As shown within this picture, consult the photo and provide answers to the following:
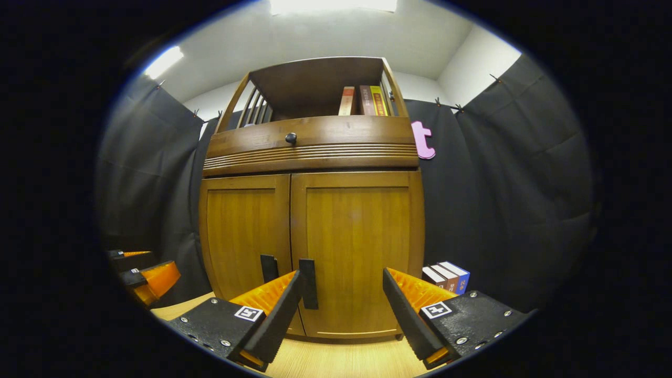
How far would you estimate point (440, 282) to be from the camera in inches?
13.52

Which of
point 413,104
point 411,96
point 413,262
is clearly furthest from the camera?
point 411,96

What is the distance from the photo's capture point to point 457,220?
2.489 ft

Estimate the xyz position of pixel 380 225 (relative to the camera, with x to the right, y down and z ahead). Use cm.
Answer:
(9.0, 7.6, 33.3)

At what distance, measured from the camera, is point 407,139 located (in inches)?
14.29

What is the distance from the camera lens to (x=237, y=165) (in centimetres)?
37.2

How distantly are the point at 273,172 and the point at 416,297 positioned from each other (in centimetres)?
38.0

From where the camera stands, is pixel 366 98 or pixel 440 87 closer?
pixel 366 98

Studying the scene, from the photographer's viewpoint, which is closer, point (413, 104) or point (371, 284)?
point (371, 284)

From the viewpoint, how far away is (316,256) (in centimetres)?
33.5

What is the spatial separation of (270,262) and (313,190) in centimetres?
19.7

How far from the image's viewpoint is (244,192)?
14.40 inches

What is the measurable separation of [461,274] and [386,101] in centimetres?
73.7

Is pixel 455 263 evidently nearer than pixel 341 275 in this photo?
No

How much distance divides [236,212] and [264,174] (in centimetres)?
13.0

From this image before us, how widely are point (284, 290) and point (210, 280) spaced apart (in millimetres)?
461

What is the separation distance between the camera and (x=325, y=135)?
0.374m

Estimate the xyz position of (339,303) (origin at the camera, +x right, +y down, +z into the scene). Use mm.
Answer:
(7, 294, 313)

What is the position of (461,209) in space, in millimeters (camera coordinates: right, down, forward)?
(707, 108, 763)

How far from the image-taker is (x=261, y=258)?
302 millimetres

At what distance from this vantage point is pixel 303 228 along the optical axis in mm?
346

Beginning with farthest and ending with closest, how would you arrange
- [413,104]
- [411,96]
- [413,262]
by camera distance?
[411,96]
[413,104]
[413,262]

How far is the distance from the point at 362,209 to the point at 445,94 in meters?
2.108
